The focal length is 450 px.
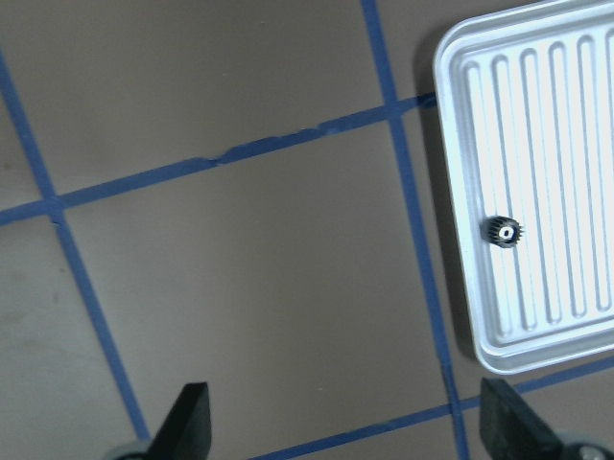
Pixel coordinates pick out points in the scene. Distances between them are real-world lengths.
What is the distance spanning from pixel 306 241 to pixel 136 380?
0.551 ft

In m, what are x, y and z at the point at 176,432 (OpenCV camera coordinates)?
(-0.034, 0.052, 0.114)

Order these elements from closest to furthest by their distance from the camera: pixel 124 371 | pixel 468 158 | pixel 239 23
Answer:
pixel 239 23, pixel 468 158, pixel 124 371

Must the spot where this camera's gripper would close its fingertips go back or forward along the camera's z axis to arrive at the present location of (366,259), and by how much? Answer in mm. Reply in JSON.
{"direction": "forward", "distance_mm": 167}

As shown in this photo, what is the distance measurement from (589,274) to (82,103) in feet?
1.260

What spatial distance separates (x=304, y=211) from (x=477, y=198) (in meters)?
0.125

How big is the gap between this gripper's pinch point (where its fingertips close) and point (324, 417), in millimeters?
215

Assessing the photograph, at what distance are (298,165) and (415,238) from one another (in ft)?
0.329

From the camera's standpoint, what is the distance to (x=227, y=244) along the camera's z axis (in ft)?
1.047

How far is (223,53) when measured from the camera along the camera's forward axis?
11.43 inches

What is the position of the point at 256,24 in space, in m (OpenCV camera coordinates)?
(-0.034, -0.133, 0.288)

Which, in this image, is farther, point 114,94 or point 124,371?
point 124,371

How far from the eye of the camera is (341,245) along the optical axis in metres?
0.324

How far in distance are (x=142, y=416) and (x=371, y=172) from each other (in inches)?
10.07

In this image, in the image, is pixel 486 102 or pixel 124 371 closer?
pixel 486 102

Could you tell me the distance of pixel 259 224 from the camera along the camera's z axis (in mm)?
317

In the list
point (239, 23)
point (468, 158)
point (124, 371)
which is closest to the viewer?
point (239, 23)

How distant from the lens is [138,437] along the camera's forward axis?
0.349 m

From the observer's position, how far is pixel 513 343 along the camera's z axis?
0.349 meters

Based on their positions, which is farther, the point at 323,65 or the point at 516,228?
the point at 516,228

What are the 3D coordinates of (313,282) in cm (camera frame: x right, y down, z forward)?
(0.3, 3.9, 32.9)

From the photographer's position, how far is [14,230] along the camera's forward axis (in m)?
0.308

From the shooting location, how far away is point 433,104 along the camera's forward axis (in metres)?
0.306

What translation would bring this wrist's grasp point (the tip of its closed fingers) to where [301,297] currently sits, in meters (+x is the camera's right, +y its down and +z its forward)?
(-0.017, -0.007, 0.171)

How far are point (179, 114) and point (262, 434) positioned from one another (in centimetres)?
25.2

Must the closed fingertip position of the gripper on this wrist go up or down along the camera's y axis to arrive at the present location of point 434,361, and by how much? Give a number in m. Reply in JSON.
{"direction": "down", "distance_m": 0.046}

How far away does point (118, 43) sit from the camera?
285mm
